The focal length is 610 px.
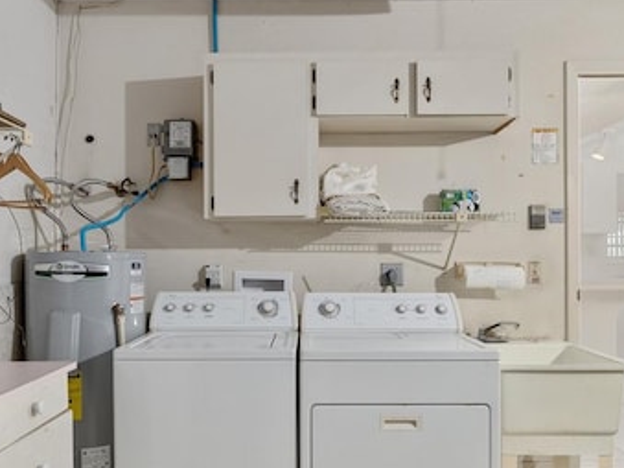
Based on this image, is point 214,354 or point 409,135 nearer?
point 214,354

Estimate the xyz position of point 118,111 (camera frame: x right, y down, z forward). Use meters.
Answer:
(-0.94, -0.59, 2.94)

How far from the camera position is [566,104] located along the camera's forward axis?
298cm

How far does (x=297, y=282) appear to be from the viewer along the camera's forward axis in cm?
290

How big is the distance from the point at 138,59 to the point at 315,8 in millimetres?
886

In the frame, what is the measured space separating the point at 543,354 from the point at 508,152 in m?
0.97

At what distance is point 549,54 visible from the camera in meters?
3.00

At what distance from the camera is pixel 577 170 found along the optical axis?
9.67 feet

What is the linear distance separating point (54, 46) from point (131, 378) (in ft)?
5.69

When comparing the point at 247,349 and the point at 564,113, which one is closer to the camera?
the point at 247,349

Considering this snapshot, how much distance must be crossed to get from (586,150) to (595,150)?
0.09m

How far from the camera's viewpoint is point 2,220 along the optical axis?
240cm

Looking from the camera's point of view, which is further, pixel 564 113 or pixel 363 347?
pixel 564 113

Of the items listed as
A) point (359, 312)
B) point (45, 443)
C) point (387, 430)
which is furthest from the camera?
point (359, 312)

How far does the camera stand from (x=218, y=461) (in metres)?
2.06

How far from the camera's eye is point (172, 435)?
2.06 meters

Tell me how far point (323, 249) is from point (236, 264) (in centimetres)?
42

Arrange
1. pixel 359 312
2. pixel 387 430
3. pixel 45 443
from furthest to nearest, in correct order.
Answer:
pixel 359 312 → pixel 387 430 → pixel 45 443

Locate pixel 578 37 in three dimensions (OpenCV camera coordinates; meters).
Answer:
(1.28, -0.94, 3.01)

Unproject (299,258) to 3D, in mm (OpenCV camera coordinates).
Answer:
(-64, 122, 2919)

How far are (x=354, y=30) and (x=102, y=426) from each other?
2.11 metres

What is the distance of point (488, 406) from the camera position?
6.80ft

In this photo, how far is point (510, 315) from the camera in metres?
2.92
